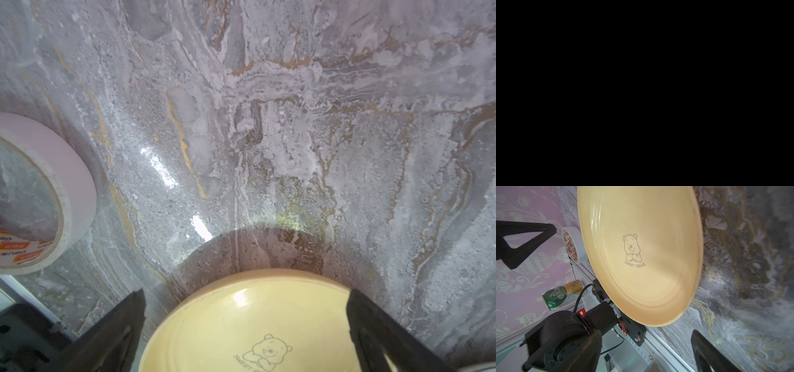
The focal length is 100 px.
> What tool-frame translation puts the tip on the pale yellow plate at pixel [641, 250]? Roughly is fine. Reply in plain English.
0 in to the left, 2 in up and 3 in forward, gripper frame.
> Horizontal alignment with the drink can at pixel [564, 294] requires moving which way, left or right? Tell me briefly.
Left, that's it.
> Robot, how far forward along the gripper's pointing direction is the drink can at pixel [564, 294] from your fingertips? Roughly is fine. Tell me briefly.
The drink can at pixel [564, 294] is 9 in ahead.
